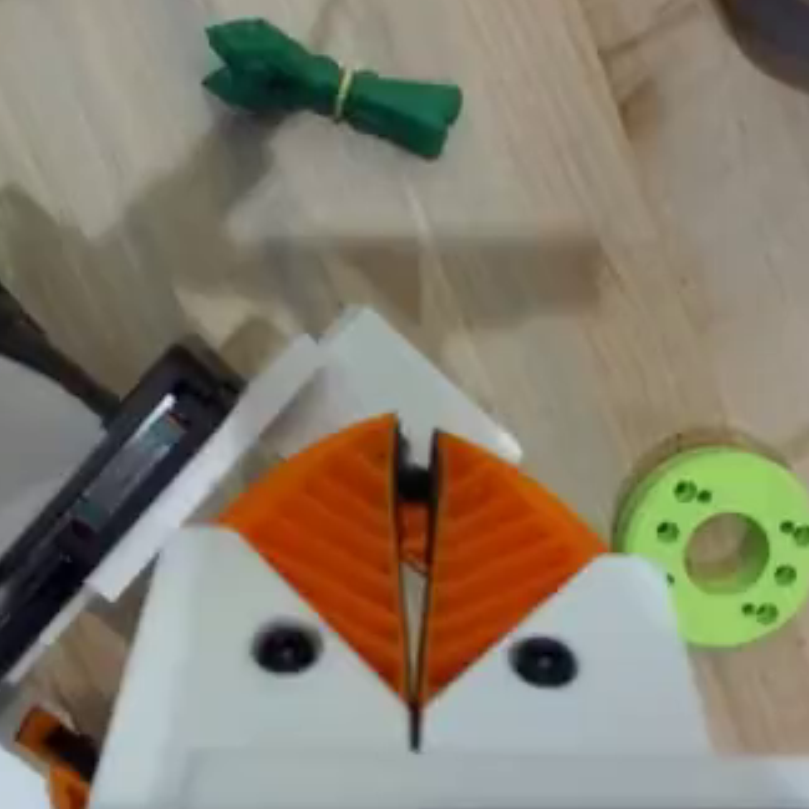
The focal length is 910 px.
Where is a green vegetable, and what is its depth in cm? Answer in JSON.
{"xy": [327, 88], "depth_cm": 34.1}
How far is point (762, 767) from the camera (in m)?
0.097
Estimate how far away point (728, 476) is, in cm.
38.5
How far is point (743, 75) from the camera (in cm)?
37.6
